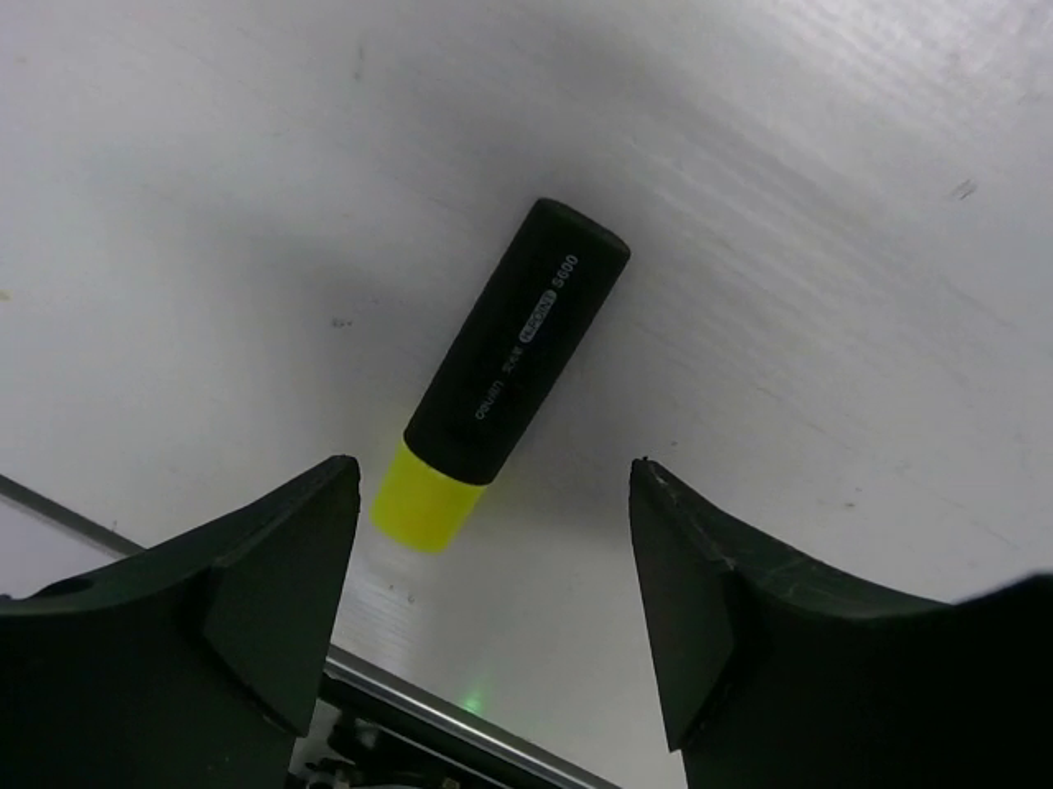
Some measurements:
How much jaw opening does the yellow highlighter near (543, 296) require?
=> A gripper closing on the yellow highlighter near (543, 296) needs an opening of about 2.6 centimeters.
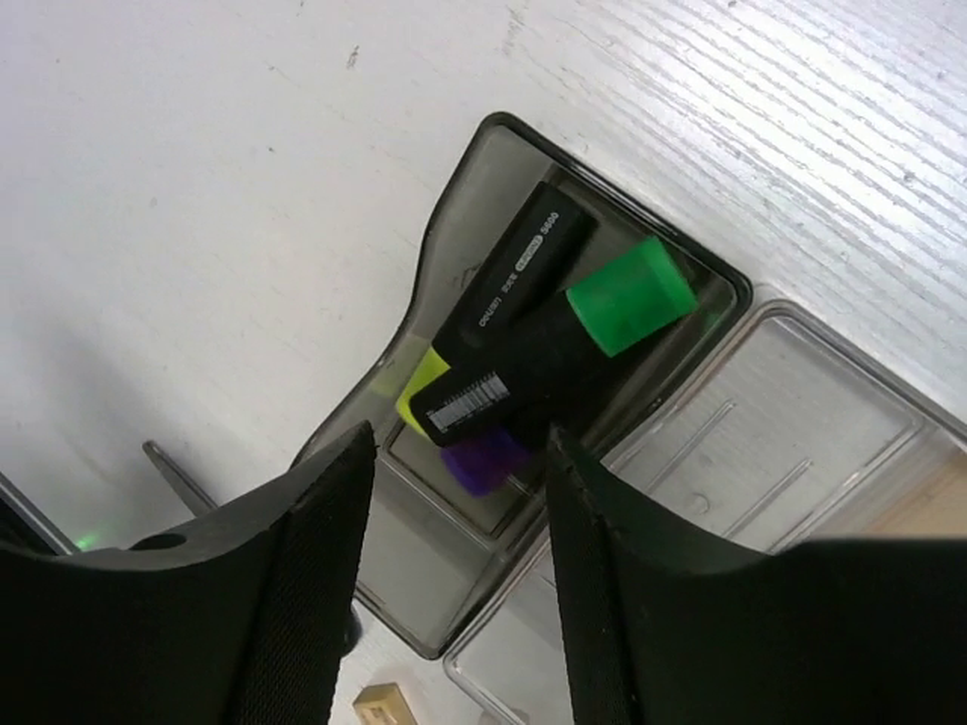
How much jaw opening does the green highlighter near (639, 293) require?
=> A gripper closing on the green highlighter near (639, 293) needs an opening of about 2.7 centimeters.
